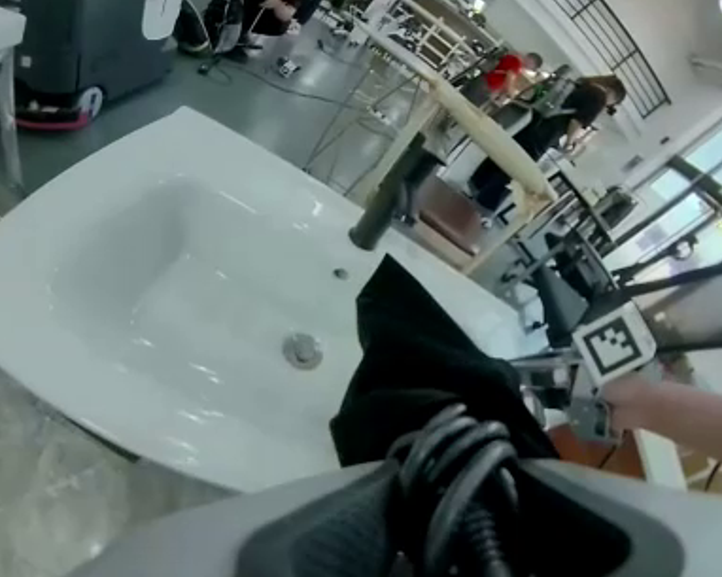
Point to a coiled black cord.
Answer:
(473, 553)

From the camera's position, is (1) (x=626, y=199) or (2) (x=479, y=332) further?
(1) (x=626, y=199)

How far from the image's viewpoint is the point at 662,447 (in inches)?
25.67

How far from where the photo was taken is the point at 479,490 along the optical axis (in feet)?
0.263

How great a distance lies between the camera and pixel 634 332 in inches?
8.16

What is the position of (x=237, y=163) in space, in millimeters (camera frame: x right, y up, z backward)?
(-186, 181, -418)

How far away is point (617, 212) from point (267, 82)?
563.8 cm

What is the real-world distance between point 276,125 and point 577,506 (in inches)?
79.95

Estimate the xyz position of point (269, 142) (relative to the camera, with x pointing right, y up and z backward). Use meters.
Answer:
(-0.533, 0.801, -1.578)

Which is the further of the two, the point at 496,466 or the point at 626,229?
the point at 626,229

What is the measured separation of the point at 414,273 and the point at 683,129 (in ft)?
23.100

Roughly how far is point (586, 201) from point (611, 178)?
162.00 inches

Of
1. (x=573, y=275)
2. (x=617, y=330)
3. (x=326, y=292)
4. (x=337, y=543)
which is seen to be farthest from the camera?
(x=573, y=275)

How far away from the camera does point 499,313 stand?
521 mm

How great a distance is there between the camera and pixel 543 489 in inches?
2.62

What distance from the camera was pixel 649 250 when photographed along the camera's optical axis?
3.243 m

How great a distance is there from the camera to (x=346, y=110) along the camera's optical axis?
88.45 inches

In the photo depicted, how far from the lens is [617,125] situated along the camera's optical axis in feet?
13.391
